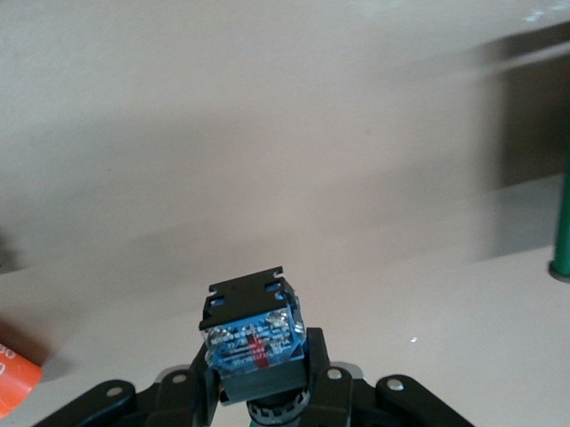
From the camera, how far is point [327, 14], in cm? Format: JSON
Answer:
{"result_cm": 22.3}
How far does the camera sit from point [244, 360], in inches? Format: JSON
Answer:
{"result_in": 4.9}
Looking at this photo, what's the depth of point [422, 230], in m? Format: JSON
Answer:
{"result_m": 0.302}
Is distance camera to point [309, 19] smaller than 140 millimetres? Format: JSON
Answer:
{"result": false}
